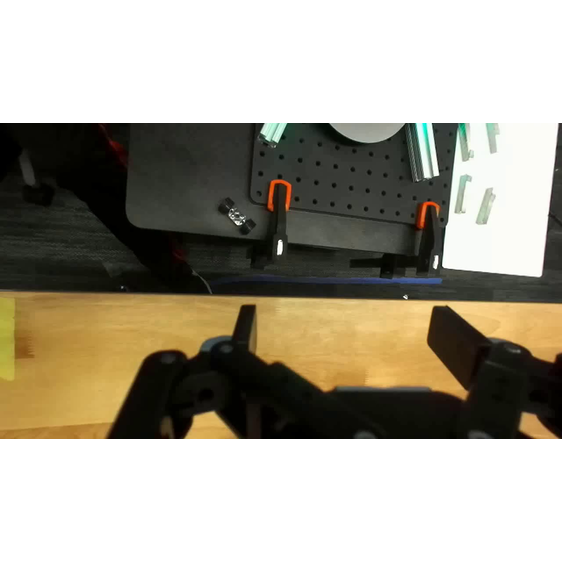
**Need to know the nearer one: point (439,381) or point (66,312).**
point (66,312)

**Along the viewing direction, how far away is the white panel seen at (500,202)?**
around 514 mm

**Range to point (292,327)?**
around 418 mm

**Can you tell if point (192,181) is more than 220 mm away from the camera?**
yes

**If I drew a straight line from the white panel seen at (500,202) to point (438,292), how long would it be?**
around 955 mm

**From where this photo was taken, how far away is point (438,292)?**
around 1393 mm

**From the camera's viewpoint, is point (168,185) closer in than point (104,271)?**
yes

